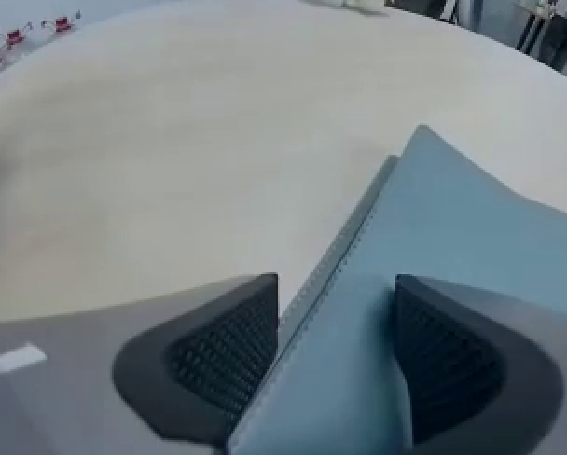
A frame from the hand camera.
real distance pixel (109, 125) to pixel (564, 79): 743 millimetres
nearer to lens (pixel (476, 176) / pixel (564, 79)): pixel (476, 176)
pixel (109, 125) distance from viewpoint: 192 millimetres
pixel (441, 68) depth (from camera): 292 millimetres
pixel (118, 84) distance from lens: 226 millimetres
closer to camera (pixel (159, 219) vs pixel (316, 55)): pixel (159, 219)
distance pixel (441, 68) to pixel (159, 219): 370 millimetres
